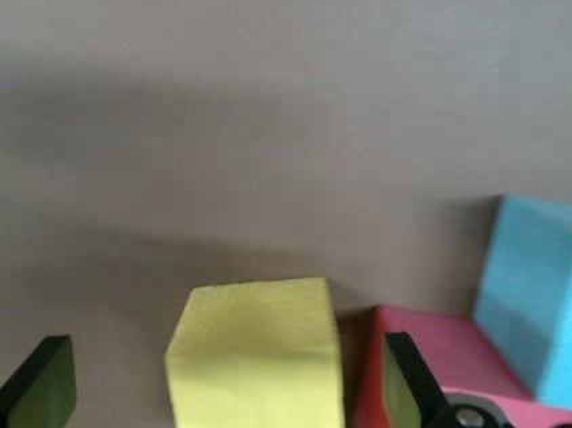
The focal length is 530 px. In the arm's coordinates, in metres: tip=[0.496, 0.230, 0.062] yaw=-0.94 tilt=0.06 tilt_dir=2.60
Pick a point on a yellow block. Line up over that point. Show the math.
Yellow block: pixel (258, 378)
Spot straight below the gripper: (245, 263)
Gap right in the picture ≈ 0.008 m
Gap up in the picture ≈ -0.012 m
Picture right, in the arm's axes = (cos(yaw), sin(yaw)) = (cos(-0.94), sin(-0.94)) = (0.590, -0.808)
Picture up, in the arm's axes = (-sin(yaw), cos(yaw)) = (0.808, 0.590)
Move = gap right × picture right + gap up × picture up = 0.008 × (0.590, -0.808) + (-0.012) × (0.808, 0.590) = (-0.005, -0.014) m
New position = tip + move = (0.496, 0.230) + (-0.005, -0.014) = (0.491, 0.216) m
Length of the move = √((-0.005)² + (-0.014)²) = 0.015 m
Already lined up (within 0.02 m)? 0.015 < 0.02, so yes
